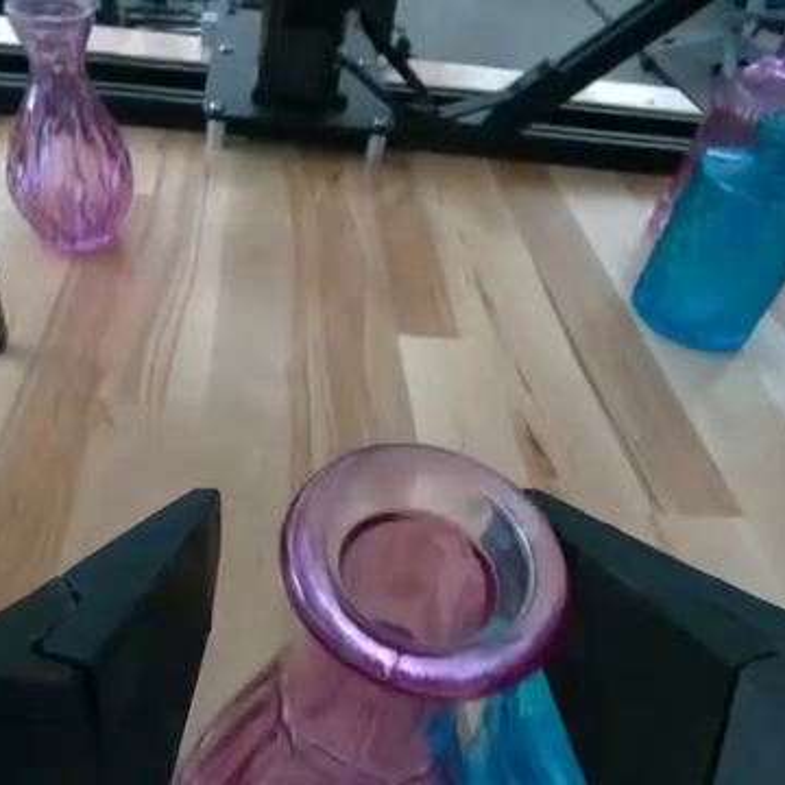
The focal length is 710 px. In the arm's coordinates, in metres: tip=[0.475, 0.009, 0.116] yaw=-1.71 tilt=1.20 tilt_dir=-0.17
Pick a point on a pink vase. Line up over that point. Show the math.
Pink vase: at (419, 572)
Spot straight below the gripper: (375, 522)
Offset right in the picture ≈ 0.003 m
Offset up in the picture ≈ -0.017 m
Picture right, in the arm's axes = (cos(yaw), sin(yaw)) = (cos(-1.71), sin(-1.71)) = (-0.139, -0.990)
Picture up, in the arm's axes = (-sin(yaw), cos(yaw)) = (0.990, -0.139)
Move = offset right × picture right + offset up × picture up = 0.003 × (-0.139, -0.990) + (-0.017) × (0.990, -0.139) = (-0.017, -0.001) m
Goal = tip + move = (0.475, 0.009) + (-0.017, -0.001) = (0.458, 0.008) m
Length of the move = √((-0.017)² + (-0.001)²) = 0.017 m
Lined up before the move (within 0.02 m)? 0.017 < 0.02, so yes
